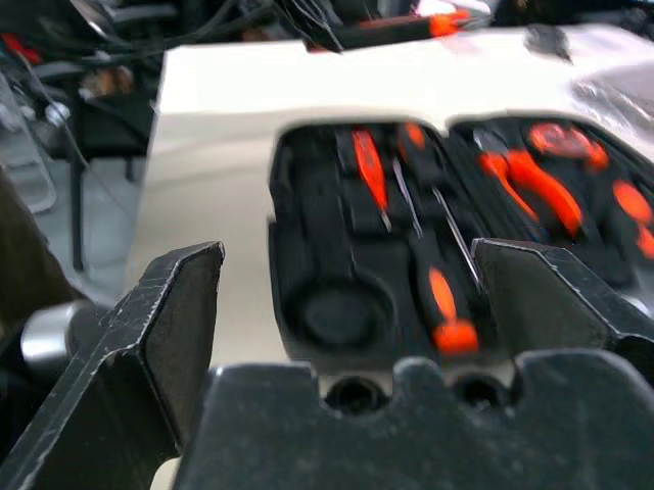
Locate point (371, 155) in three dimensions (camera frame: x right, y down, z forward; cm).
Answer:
(3.9, -7.0, 32.8)

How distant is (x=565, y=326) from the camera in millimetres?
67

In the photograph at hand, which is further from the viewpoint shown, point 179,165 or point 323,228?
point 179,165

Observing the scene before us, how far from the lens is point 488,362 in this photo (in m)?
0.196

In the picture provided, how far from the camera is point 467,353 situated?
0.649 feet

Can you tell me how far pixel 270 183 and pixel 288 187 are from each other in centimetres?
1.4

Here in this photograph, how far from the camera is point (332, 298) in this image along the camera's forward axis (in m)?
0.223

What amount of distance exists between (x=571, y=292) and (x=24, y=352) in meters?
0.398

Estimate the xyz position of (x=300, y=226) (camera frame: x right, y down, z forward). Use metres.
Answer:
(-0.014, -0.011, 0.264)

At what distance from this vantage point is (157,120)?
1.410 feet

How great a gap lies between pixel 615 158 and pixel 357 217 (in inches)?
8.52

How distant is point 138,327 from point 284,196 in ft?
0.752

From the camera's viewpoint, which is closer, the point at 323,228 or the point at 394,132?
the point at 323,228

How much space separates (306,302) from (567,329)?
6.42 inches

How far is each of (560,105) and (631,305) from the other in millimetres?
497

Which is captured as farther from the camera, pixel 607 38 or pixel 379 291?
pixel 607 38

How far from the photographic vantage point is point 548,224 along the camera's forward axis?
0.268m

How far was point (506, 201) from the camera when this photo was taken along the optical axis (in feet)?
0.908

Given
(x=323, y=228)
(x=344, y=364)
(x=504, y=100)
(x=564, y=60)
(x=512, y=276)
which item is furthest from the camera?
(x=564, y=60)

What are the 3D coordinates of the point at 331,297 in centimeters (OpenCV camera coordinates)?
(0.5, 3.0, 22.4)

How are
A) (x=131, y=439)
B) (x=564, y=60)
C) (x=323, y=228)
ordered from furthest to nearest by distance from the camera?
(x=564, y=60), (x=323, y=228), (x=131, y=439)

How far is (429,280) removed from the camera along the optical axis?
22.8cm

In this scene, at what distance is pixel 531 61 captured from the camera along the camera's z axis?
0.594 m
